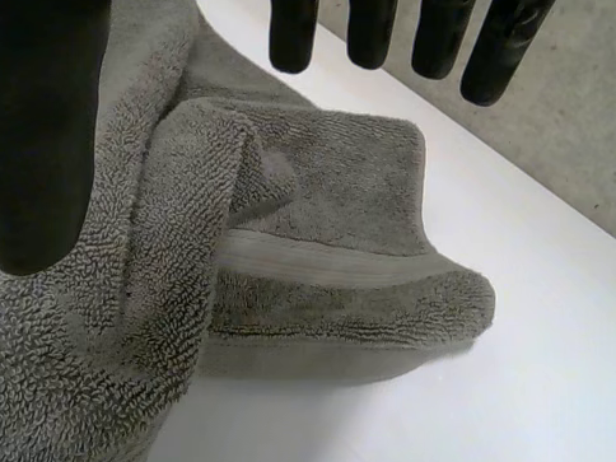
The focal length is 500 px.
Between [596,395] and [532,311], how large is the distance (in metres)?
0.068

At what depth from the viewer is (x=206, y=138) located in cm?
24.4

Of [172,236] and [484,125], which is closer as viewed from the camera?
[172,236]

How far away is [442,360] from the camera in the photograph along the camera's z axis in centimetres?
28.5

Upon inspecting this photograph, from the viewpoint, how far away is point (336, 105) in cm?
55.2

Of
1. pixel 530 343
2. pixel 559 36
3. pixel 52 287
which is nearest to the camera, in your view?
pixel 52 287

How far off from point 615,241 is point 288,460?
1.850 feet

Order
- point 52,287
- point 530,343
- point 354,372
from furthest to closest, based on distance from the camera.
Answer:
1. point 530,343
2. point 354,372
3. point 52,287

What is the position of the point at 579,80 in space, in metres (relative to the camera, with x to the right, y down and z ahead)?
(0.324, -0.180, 0.602)

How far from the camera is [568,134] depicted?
62.6 cm

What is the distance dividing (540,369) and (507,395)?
0.158ft

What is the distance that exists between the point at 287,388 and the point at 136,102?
161mm

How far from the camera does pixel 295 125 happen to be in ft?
1.094

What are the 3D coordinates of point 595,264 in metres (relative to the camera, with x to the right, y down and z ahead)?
(0.294, 0.033, 0.526)

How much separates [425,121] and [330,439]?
1.632 ft

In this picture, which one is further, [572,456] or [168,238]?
[572,456]

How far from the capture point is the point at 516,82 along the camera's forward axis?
2.092ft

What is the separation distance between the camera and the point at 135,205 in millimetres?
211

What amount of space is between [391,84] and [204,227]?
1.775ft

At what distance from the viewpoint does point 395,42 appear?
70.3cm

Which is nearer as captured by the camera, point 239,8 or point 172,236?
point 172,236

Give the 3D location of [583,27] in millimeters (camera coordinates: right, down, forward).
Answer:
(321, -237, 583)

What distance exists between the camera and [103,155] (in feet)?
0.700
